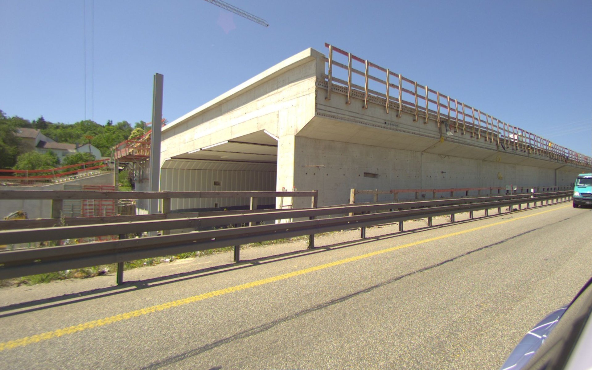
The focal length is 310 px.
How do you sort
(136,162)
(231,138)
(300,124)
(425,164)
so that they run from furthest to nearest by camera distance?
(136,162), (425,164), (231,138), (300,124)

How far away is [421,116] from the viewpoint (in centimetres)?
1631

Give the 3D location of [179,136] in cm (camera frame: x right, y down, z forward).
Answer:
(-800, -306, 2176)

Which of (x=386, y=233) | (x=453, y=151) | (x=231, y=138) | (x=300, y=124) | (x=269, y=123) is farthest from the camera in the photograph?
(x=453, y=151)

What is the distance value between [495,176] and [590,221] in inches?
622

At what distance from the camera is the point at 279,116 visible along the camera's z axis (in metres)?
12.9

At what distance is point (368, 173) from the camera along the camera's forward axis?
50.6 feet

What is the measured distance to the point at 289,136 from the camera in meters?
12.3

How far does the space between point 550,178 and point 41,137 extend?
344 ft

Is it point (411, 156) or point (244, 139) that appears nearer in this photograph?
point (244, 139)

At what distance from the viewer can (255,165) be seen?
29763 mm

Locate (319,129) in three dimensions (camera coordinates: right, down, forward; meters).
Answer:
(1.10, -2.01, 12.16)

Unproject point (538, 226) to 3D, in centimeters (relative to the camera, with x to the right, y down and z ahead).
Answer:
(869, 153, 1080)

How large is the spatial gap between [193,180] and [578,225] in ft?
80.7

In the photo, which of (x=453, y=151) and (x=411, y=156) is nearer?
(x=411, y=156)

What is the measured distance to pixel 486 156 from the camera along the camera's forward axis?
80.5ft

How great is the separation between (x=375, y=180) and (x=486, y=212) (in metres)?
6.15

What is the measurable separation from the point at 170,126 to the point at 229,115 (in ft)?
28.3

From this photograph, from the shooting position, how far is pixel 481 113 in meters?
21.4

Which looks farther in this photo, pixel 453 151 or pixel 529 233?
pixel 453 151

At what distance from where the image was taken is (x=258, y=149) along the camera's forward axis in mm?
19523

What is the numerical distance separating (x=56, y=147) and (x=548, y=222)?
93362mm

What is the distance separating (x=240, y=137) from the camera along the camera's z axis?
15.6 meters
